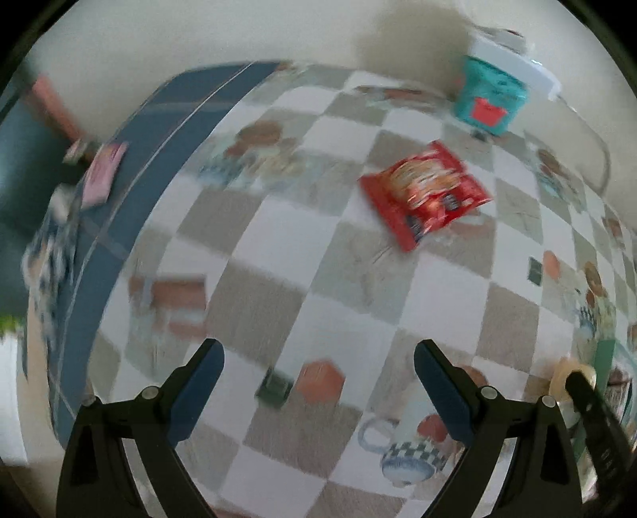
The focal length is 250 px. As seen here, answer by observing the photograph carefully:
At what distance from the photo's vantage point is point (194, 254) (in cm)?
18.4

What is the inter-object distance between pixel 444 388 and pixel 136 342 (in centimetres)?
22.3

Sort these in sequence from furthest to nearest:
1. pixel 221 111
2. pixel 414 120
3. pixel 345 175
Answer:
pixel 221 111 → pixel 414 120 → pixel 345 175

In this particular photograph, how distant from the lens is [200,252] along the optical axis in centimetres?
18.4

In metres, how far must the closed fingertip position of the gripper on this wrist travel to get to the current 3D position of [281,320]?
0.042

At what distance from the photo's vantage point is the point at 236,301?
17.0cm

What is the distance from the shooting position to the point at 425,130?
215 millimetres

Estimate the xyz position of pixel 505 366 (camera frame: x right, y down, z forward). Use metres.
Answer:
(0.147, 0.072, 0.140)

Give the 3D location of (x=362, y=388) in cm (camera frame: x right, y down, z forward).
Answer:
(3.0, 7.5, 14.7)

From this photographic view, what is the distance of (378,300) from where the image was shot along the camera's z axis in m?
0.164

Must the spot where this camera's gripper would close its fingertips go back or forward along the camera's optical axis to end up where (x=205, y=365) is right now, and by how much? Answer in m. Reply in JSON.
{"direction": "back", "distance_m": 0.042}

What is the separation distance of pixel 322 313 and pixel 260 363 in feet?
0.181

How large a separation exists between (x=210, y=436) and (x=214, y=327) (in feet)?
0.280

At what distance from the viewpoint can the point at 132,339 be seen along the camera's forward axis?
0.539 ft

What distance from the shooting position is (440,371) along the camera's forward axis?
0.082 m

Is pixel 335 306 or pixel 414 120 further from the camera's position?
pixel 414 120

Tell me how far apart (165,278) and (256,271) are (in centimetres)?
8.5

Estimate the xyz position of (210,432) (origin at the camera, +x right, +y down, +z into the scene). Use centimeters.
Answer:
(-7.9, 11.6, 14.0)

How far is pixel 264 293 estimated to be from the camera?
0.171m

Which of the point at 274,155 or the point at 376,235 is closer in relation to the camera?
the point at 376,235

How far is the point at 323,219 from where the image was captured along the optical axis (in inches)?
7.31

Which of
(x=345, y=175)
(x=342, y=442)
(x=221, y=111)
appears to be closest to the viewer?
(x=342, y=442)

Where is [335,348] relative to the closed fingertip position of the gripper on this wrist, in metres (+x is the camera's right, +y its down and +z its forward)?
(0.012, 0.015, 0.026)

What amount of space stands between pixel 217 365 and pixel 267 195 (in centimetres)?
14.5

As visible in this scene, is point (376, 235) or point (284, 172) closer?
point (376, 235)

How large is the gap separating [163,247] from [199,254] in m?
0.044

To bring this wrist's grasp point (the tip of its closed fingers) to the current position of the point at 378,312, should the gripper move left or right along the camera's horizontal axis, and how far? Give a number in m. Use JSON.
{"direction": "right", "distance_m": 0.041}
